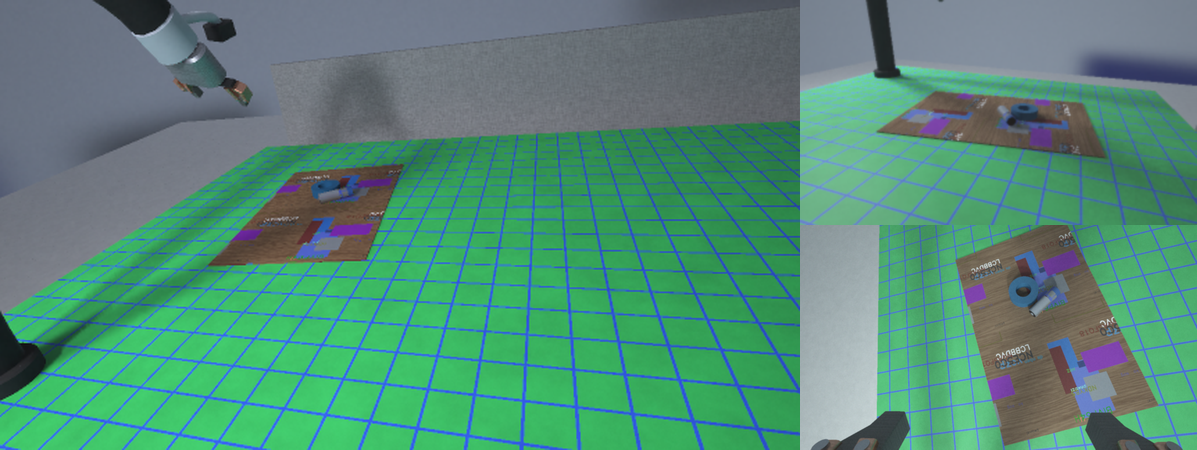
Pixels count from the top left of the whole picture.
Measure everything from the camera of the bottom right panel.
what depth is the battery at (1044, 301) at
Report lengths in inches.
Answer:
About 12.8 inches.
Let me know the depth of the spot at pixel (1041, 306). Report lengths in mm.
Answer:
About 324 millimeters.
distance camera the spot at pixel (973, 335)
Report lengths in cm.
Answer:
About 35.9 centimeters.
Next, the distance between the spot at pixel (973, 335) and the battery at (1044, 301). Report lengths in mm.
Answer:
About 164 millimeters.
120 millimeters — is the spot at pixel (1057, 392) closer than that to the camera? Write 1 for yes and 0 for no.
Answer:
0
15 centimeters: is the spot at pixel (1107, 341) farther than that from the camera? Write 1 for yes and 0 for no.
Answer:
1
